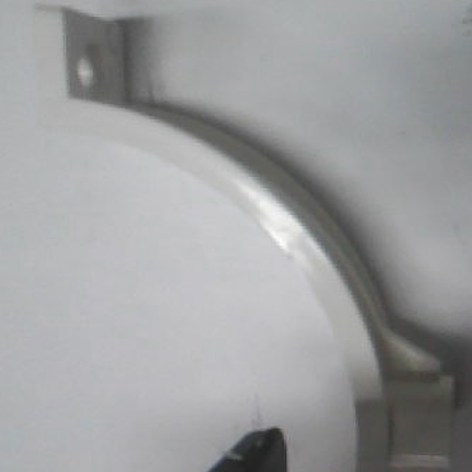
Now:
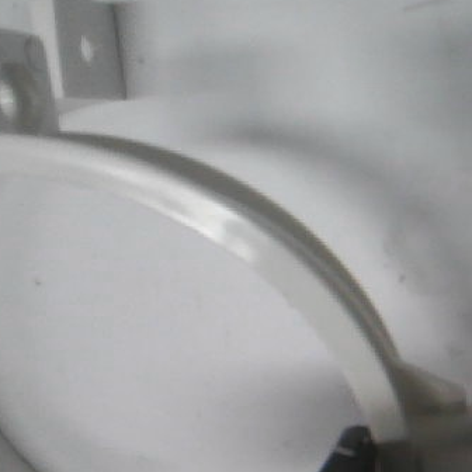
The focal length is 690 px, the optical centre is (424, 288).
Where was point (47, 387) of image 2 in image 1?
out of view
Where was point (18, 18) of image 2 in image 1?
out of view
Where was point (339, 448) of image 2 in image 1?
on the gripper
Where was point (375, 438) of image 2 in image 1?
on the gripper
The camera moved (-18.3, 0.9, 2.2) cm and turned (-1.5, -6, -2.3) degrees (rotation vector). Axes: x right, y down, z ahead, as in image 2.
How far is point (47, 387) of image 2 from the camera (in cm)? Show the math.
In image 1: out of view, so can't triangulate
Estimated depth ≈ 18.2 cm
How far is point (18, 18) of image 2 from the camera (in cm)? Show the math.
In image 1: out of view, so can't triangulate
Estimated depth ≈ 16.4 cm
